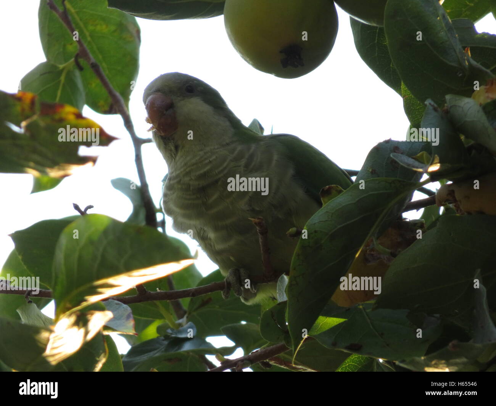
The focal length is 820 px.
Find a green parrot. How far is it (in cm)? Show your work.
Pixel: (232, 181)
Endpoints: (158, 76), (289, 262)
Span in the image = sqrt((289 - 158)**2 + (262 - 76)**2) = 228 px
Real span ~ 12.0 cm
Distance = focal length * real span / span in the image = 820 * 12.0 / 228 = 43.2 cm
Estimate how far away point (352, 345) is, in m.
0.29
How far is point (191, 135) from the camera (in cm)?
46.4
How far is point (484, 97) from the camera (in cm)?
28.5
